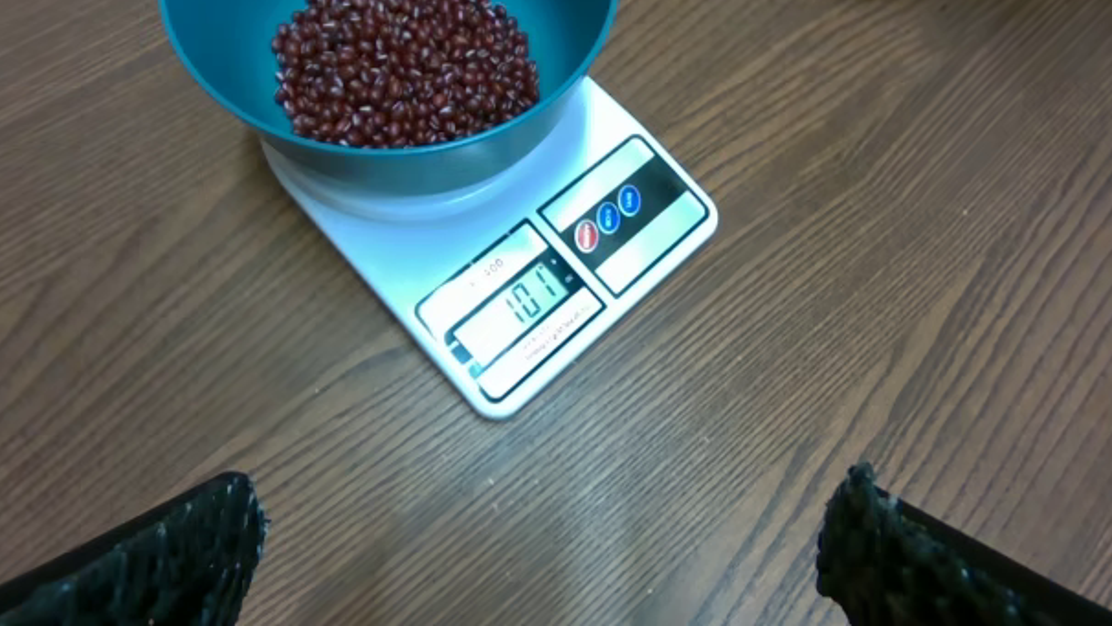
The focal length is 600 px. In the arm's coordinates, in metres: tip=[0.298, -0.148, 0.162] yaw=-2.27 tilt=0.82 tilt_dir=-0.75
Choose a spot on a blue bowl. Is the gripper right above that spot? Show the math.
Blue bowl: at (226, 2)
Spot straight below the gripper: (526, 518)
Gap right in the picture ~ -0.129 m
Gap up in the picture ~ 0.194 m
Picture right, in the arm's axes = (cos(yaw), sin(yaw)) = (cos(-2.27), sin(-2.27)) = (-0.644, -0.765)
Picture up, in the arm's axes = (-sin(yaw), cos(yaw)) = (0.765, -0.644)
Move = gap right * picture right + gap up * picture up = -0.129 * (-0.644, -0.765) + 0.194 * (0.765, -0.644) = (0.231, -0.026) m
Target = tip + move = (0.298, -0.148) + (0.231, -0.026) = (0.529, -0.174) m
Distance to move = sqrt(0.231**2 + (-0.026)**2) = 0.232 m
Lined up (within 0.02 m)? 0.232 >= 0.02, so no
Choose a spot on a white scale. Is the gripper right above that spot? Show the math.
White scale: at (507, 265)
Spot straight below the gripper: (526, 518)
Gap right in the picture ~ -0.011 m
Gap up in the picture ~ 0.107 m
Picture right, in the arm's axes = (cos(yaw), sin(yaw)) = (cos(-2.27), sin(-2.27)) = (-0.644, -0.765)
Picture up, in the arm's axes = (-sin(yaw), cos(yaw)) = (0.765, -0.644)
Move = gap right * picture right + gap up * picture up = -0.011 * (-0.644, -0.765) + 0.107 * (0.765, -0.644) = (0.089, -0.060) m
Target = tip + move = (0.298, -0.148) + (0.089, -0.060) = (0.387, -0.208) m
Distance to move = sqrt(0.089**2 + (-0.060)**2) = 0.107 m
Lined up (within 0.02 m)? 0.107 >= 0.02, so no
